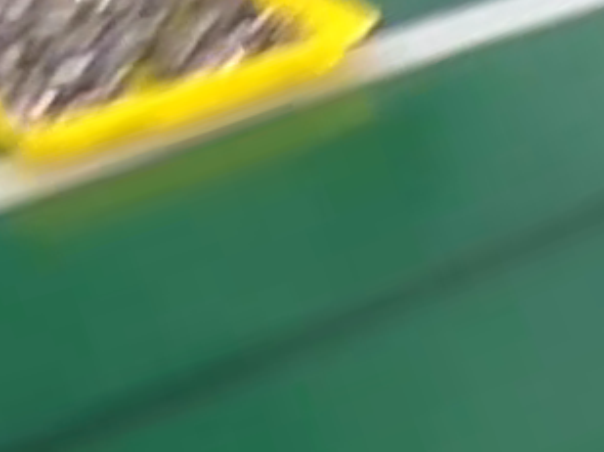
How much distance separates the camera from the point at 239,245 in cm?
82.5

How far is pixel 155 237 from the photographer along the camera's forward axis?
0.774 meters

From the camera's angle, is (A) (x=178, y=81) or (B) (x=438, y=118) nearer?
(A) (x=178, y=81)

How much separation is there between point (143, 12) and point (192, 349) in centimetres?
22.7

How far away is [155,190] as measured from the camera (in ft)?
2.533

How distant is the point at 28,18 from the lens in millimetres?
865

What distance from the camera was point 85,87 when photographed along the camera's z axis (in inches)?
31.09

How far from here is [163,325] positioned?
2.543 ft

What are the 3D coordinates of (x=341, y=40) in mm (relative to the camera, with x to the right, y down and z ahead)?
(24, -116, 843)

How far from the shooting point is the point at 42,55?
0.820m

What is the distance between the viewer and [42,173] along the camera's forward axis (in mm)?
734

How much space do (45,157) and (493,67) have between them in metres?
0.459

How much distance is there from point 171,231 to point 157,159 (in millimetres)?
43

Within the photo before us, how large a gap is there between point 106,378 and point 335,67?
243mm

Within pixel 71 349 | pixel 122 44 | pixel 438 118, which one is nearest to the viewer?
pixel 71 349

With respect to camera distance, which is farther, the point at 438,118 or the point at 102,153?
the point at 438,118

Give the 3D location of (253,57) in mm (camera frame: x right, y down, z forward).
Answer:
(-30, -102, 822)

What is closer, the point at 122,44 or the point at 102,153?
the point at 102,153

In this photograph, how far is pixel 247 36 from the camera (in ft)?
2.756

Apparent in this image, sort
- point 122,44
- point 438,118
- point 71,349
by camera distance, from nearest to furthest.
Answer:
point 71,349, point 122,44, point 438,118

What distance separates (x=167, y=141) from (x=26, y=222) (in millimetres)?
101

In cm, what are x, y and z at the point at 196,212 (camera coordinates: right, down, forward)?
(-6.2, -0.8, 79.5)
